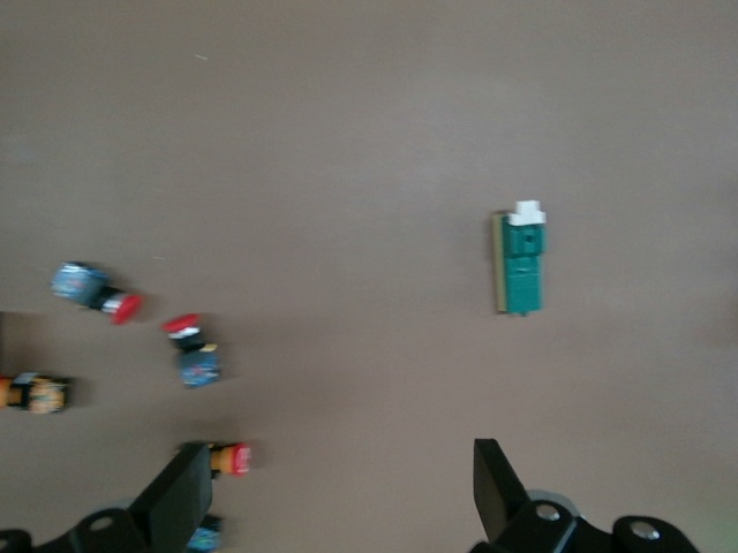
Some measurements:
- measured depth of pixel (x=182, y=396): 0.519 m
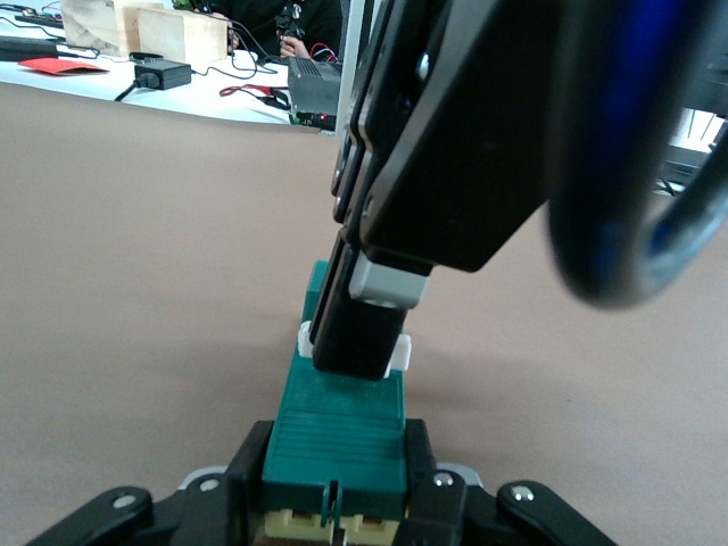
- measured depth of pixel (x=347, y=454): 0.131 m
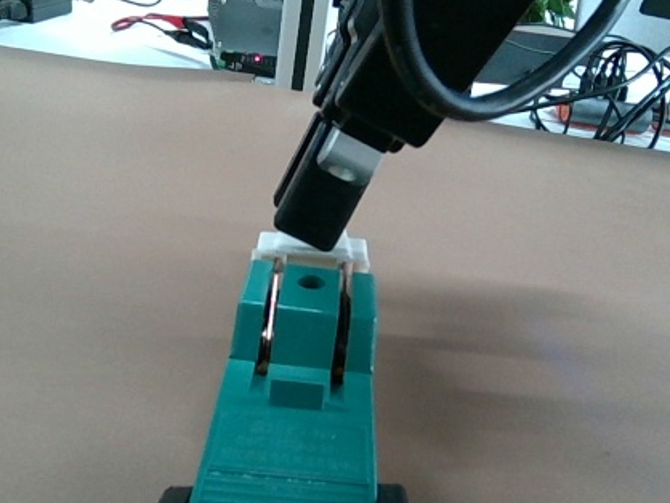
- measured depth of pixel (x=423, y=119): 0.169 m
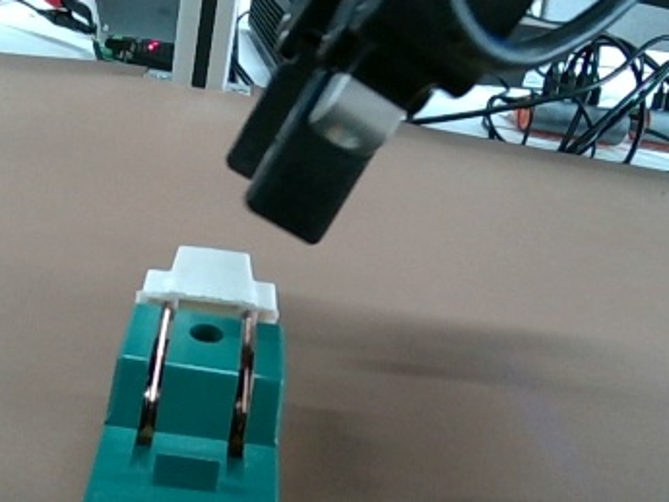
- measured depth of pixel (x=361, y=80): 0.171 m
